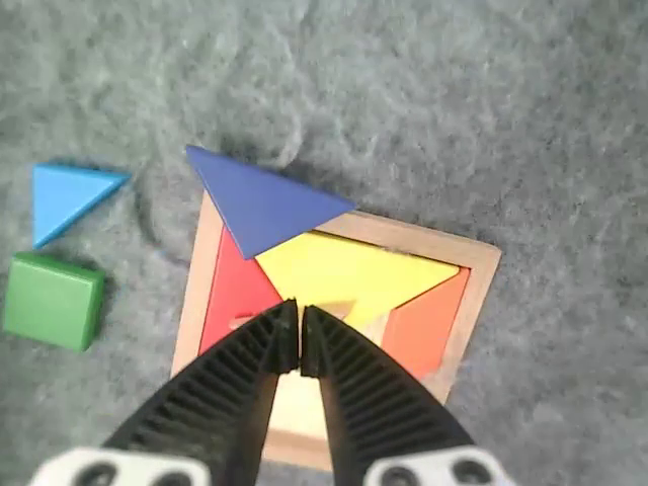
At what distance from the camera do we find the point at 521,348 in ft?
0.693

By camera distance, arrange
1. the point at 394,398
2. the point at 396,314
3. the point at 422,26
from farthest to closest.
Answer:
the point at 396,314, the point at 422,26, the point at 394,398

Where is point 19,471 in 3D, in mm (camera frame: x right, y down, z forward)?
(-152, 119, 232)

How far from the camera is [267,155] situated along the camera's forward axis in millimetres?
187

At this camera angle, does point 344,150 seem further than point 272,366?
Yes

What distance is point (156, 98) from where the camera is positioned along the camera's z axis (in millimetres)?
181

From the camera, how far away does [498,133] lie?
0.184m

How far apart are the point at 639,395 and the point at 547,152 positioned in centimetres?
12.7

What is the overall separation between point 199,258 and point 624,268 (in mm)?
182

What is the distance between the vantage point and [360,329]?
0.667 ft

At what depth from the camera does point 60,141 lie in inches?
7.33

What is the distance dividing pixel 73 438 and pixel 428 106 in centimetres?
22.6

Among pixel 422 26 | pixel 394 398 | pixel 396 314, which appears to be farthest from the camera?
pixel 396 314

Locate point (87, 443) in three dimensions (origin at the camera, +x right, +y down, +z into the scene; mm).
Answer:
(-114, 101, 226)

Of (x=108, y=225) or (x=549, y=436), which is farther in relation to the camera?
(x=549, y=436)

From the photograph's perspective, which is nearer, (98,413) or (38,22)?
(38,22)

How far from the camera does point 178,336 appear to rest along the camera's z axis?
200 millimetres

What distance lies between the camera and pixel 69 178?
0.599ft

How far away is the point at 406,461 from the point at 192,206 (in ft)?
0.474

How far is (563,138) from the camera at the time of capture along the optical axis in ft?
0.606

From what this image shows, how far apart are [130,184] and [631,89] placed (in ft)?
0.666

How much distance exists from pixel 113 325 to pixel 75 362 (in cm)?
2.8

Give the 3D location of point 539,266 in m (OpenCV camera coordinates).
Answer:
(0.095, 0.013, 0.200)
